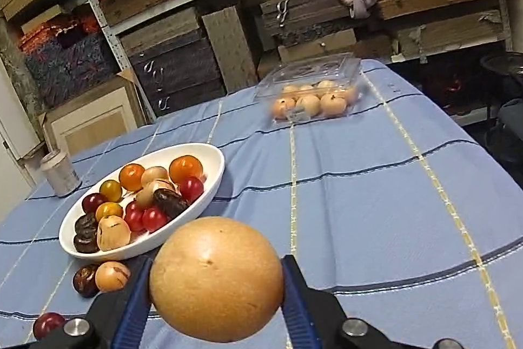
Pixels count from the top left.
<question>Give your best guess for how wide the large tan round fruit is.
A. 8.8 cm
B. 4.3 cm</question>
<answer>B</answer>
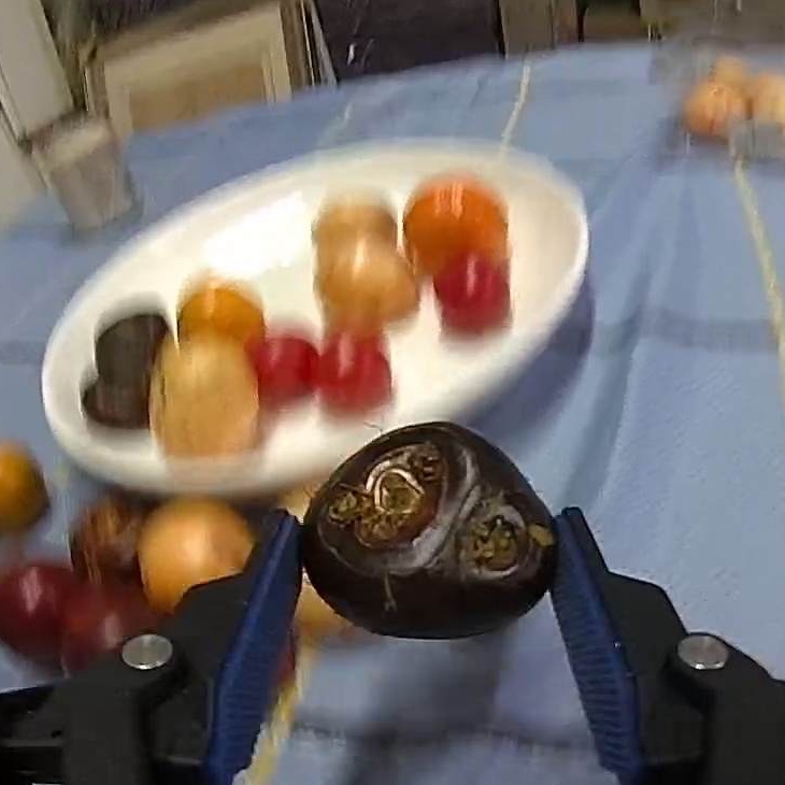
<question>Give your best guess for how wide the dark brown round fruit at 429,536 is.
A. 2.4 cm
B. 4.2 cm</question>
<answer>B</answer>
